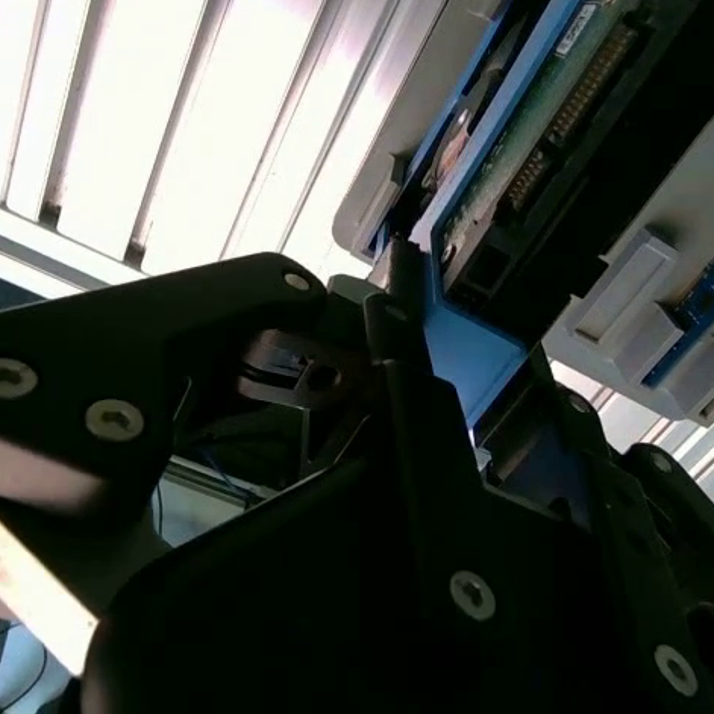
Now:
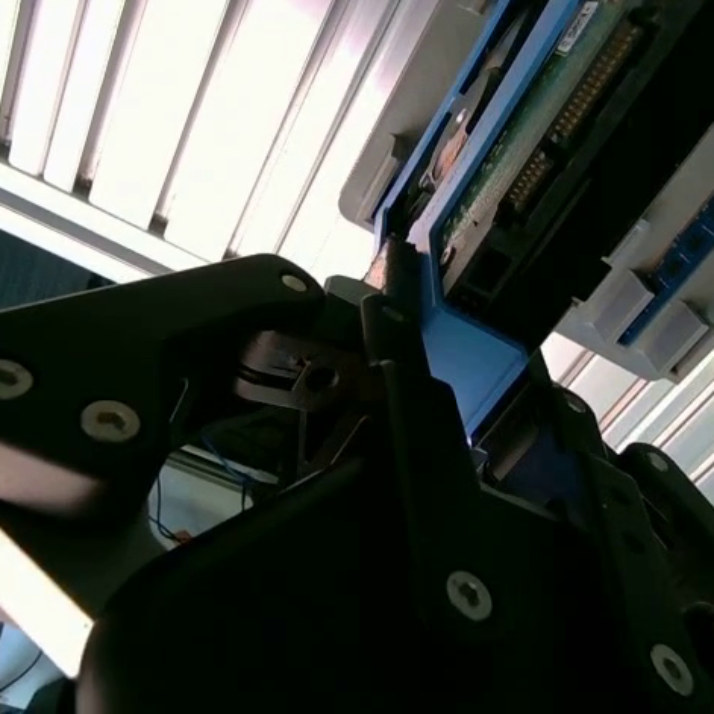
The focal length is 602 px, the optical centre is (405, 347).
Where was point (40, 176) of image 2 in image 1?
[2, 204]
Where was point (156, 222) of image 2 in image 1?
[133, 251]
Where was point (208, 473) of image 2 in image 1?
[209, 488]
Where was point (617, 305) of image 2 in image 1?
[641, 341]
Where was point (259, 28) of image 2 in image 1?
[240, 37]
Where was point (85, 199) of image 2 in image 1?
[53, 228]
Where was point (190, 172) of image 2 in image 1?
[167, 197]
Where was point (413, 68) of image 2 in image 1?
[413, 81]
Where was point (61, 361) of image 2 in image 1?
on the gripper
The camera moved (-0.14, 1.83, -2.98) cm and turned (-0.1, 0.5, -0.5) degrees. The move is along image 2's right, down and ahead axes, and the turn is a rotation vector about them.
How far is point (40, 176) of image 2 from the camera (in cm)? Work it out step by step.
Match in image 1: (2, 204)
Lens distortion: small
With the camera's turn undone = (2, 204) rotated by (0.1, -0.5, 0.5) degrees = (-5, 198)
Shift in x = -5 - 40 = -45 px
Pixels from centre = -5 - 405 = -410 px
Depth = (focal length × move right - pixels from centre × move ahead) / shift = (602 × (-0.14) - (-410) × (-2.98)) / (-45) = (-84.28 - 1221.8) / (-45) = -1306.08 / (-45) = 29.0 cm
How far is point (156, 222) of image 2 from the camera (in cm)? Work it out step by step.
Match in image 1: (133, 251)
Lens distortion: small
With the camera's turn undone = (133, 251) rotated by (0.1, -0.5, 0.5) degrees = (127, 247)
Shift in x = 127 - 156 = -29 px
Pixels from centre = 127 - 405 = -278 px
Depth = (focal length × move right - pixels from centre × move ahead) / shift = (602 × (-0.14) - (-278) × (-2.98)) / (-29) = (-84.28 - 828.44) / (-29) = -912.72 / (-29) = 31.5 cm
